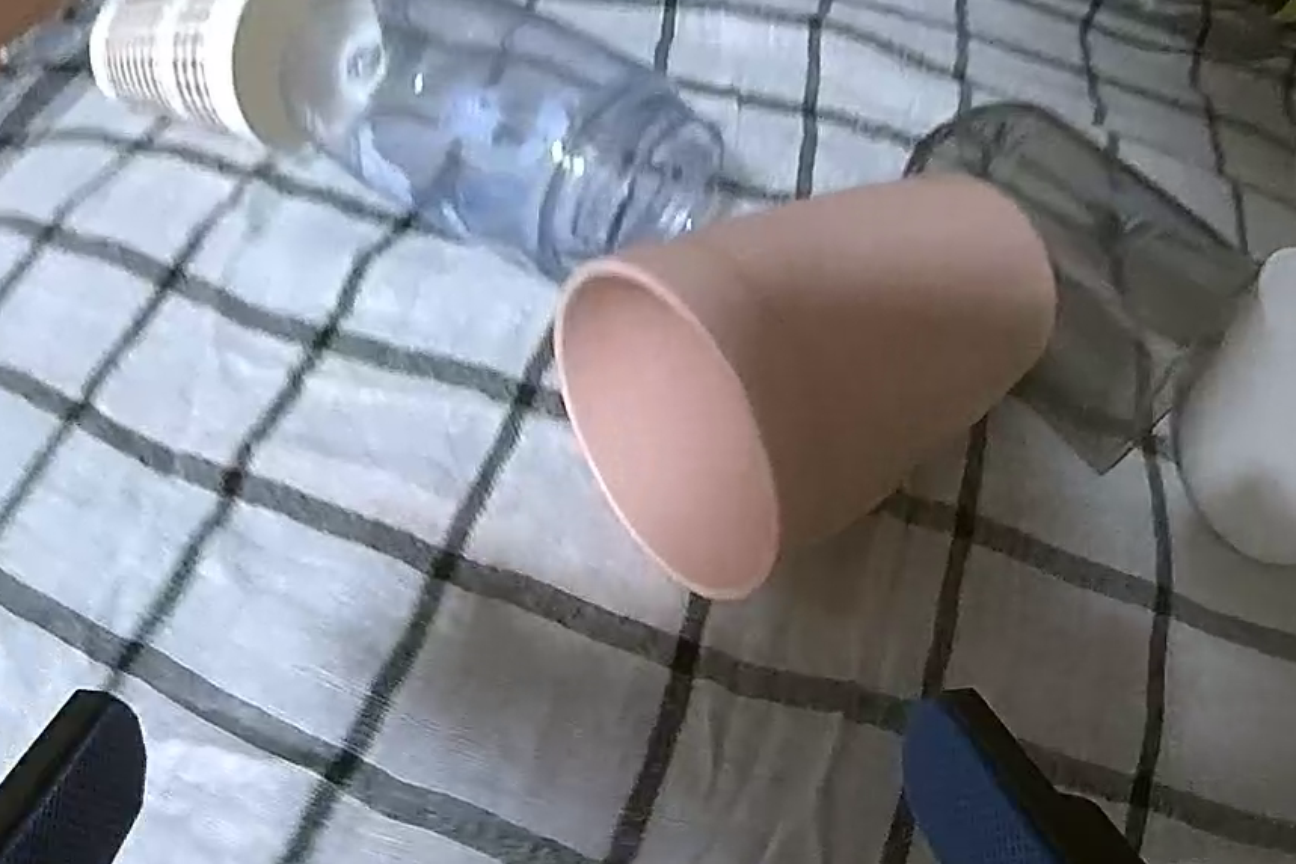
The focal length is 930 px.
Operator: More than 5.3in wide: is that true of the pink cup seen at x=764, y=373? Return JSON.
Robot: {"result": false}
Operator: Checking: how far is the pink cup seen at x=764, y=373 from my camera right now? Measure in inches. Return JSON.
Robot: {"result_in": 6.0}
